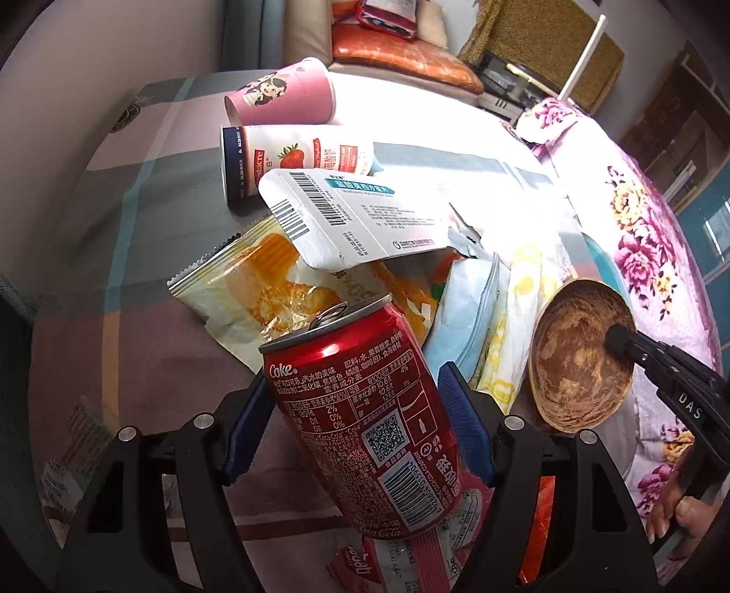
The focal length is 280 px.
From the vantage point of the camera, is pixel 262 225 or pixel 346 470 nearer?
pixel 346 470

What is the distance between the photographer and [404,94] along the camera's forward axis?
1.084ft

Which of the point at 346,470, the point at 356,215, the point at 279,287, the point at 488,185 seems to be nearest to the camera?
the point at 346,470

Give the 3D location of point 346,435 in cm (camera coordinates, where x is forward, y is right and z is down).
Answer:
(8.1, -0.3, 4.4)

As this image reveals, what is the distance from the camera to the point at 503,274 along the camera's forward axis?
168 mm

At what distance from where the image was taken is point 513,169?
306mm

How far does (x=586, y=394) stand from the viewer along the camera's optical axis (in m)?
0.147

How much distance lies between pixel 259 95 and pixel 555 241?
27.7 centimetres

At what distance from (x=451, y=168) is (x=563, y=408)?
0.822 ft

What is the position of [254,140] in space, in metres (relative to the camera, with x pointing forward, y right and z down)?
(0.150, -0.065, -0.099)

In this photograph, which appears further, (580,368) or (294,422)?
(580,368)

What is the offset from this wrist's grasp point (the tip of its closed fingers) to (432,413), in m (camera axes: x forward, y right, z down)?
(-0.039, 0.027, 0.006)

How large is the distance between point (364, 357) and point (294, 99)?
0.718ft

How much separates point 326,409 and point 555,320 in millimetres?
168

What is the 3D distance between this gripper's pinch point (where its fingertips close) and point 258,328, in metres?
0.052

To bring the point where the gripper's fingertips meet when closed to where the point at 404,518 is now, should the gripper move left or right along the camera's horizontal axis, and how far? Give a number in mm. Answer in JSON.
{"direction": "right", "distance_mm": 18}

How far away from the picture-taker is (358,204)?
0.129 metres

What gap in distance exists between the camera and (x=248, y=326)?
130 millimetres

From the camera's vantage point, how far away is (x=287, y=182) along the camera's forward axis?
10.9 cm

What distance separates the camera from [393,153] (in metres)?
0.252

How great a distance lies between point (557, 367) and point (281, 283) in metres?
0.194

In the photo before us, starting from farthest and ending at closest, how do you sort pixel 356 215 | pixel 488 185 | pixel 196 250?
pixel 488 185 → pixel 196 250 → pixel 356 215

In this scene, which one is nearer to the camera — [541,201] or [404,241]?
[404,241]

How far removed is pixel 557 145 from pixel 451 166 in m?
0.588

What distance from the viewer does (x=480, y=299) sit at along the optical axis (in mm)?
142

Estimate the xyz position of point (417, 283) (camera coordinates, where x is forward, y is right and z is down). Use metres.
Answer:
(0.187, 0.041, -0.009)

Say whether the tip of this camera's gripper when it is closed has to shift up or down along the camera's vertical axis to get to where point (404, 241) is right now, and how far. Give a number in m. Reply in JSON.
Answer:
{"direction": "up", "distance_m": 0.060}
